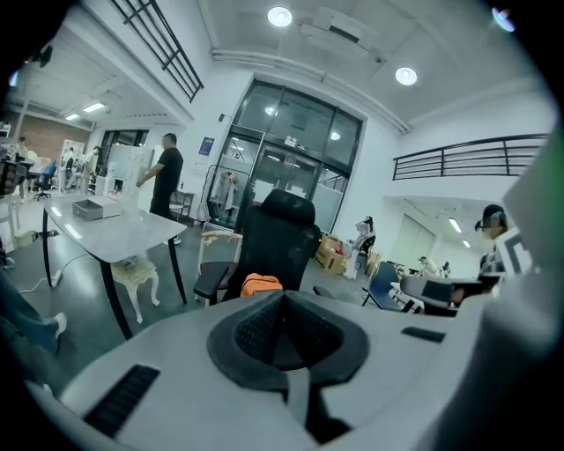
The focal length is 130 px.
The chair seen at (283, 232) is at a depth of 0.85 meters.
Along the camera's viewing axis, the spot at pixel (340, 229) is 3.39 meters out.
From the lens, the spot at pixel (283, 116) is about 3.12 meters away.
